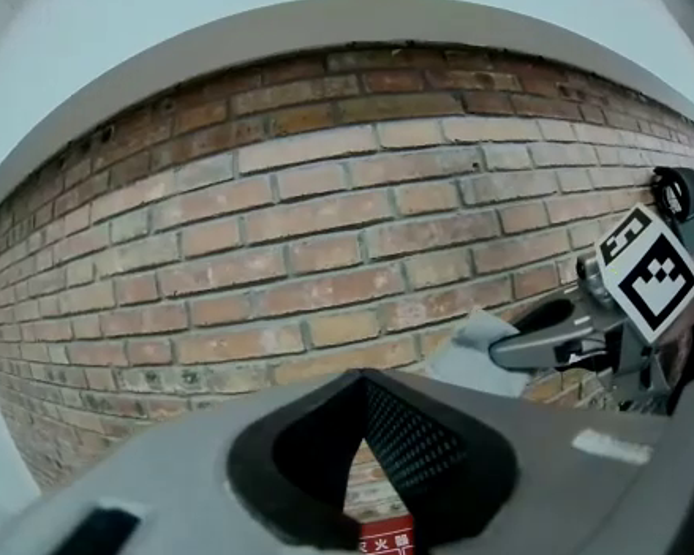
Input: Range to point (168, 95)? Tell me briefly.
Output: It's roughly 33.9 centimetres from the lens.
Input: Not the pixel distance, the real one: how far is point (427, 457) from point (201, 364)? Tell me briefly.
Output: ~42.2 centimetres
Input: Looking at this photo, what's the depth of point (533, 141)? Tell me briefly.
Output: Point (533, 141) sits about 35.8 centimetres away.
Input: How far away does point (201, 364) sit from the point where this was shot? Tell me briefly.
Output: It's roughly 37.2 centimetres from the lens.
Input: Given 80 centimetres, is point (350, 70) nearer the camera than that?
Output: yes
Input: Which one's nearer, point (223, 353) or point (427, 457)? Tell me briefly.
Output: Point (427, 457), by the look of it.
